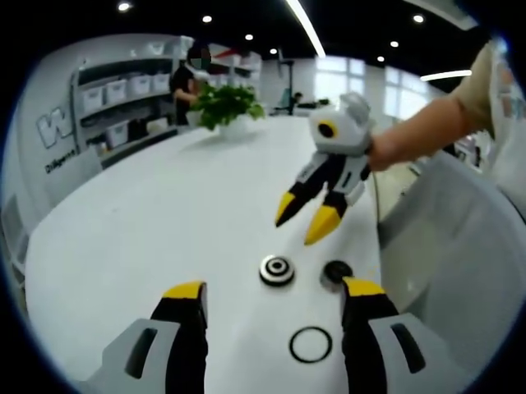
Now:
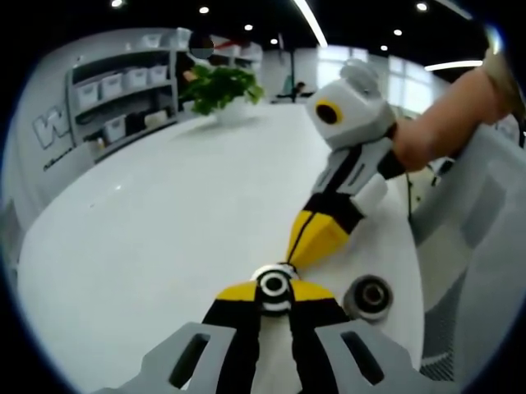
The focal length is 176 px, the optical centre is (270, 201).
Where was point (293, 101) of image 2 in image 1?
[290, 113]
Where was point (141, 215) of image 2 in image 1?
[169, 219]
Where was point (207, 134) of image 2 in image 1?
[213, 148]
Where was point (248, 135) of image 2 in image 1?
[250, 152]
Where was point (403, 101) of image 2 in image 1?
[398, 110]
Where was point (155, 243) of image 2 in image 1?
[186, 240]
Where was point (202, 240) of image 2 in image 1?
[224, 237]
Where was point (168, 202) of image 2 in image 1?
[190, 209]
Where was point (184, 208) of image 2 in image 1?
[205, 214]
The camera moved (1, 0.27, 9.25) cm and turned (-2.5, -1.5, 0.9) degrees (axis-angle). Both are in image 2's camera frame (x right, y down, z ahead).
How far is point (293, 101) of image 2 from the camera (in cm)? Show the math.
Match in image 1: (290, 113)
Lens distortion: too large to triangulate
Estimated depth ≈ 176.8 cm
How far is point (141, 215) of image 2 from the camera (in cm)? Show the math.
Match in image 1: (169, 219)
Lens distortion: too large to triangulate
Estimated depth ≈ 22.4 cm
